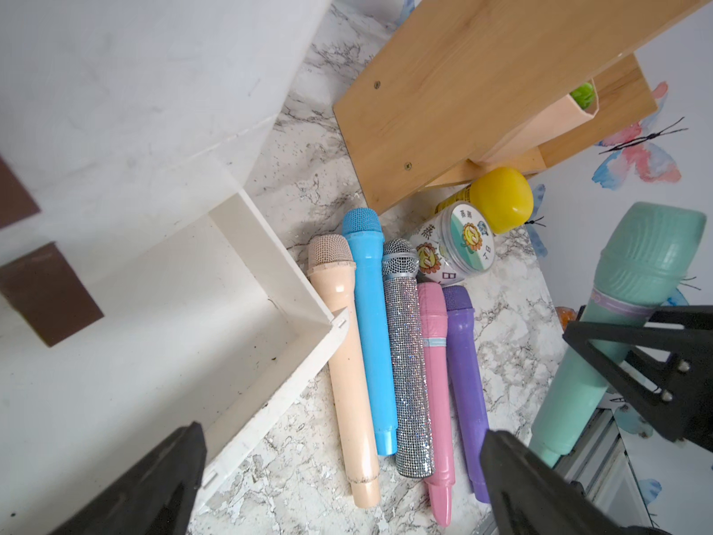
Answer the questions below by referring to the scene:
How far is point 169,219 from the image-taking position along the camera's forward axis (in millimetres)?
178

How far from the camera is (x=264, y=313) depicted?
272mm

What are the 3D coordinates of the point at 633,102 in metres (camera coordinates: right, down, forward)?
(0.390, -0.219, 0.448)

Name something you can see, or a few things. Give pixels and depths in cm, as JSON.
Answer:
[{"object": "jar", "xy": [457, 246], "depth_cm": 32.2}]

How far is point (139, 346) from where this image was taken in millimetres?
213

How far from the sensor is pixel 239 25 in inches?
3.66

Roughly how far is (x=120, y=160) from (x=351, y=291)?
0.20 meters

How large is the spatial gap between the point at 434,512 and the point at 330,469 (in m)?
0.12

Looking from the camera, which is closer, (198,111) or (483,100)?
(198,111)

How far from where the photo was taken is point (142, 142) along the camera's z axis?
0.338ft

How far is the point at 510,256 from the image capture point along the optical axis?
55.6cm

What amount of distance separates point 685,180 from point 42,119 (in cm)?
73.9

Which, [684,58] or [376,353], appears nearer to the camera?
[376,353]

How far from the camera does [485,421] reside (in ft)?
1.17

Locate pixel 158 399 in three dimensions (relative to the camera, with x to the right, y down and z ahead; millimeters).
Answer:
(-146, 91, 211)

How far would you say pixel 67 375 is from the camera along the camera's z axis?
0.614 feet

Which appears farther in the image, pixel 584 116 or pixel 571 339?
pixel 584 116

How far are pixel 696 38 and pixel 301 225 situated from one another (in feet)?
2.04
